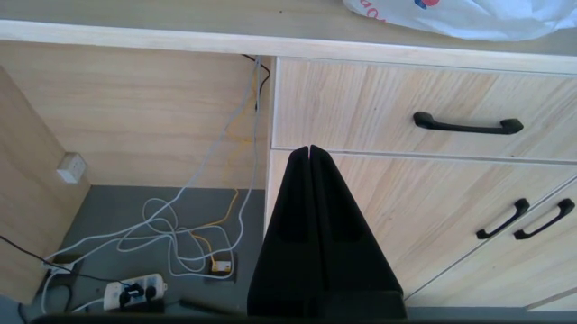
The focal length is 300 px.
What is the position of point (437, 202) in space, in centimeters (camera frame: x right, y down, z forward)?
(22.0, 5.3, 46.5)

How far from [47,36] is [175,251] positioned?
0.912 metres

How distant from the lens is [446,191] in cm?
44.0

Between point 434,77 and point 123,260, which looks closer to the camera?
point 434,77

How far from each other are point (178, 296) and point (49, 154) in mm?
604

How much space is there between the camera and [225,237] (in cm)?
109.3

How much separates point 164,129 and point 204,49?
765mm

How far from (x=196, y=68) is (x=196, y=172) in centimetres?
44.2

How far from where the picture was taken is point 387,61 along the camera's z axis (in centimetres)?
28.5

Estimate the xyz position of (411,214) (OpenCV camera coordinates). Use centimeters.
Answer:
(19.1, 7.5, 49.2)

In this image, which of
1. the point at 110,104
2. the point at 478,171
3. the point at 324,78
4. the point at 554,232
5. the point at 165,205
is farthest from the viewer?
the point at 165,205

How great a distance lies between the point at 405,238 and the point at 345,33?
0.413 metres

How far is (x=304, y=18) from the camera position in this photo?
0.290 metres

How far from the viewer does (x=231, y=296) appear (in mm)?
990

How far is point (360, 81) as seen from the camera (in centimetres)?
30.2

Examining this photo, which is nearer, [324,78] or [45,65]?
[324,78]

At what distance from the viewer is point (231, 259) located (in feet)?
3.443

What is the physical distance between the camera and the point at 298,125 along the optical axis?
0.343 m

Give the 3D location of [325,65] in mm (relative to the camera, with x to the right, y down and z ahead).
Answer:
(31, -98, 287)

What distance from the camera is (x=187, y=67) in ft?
2.599

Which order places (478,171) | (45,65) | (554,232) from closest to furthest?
(478,171), (554,232), (45,65)

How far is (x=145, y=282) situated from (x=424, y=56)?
39.94 inches
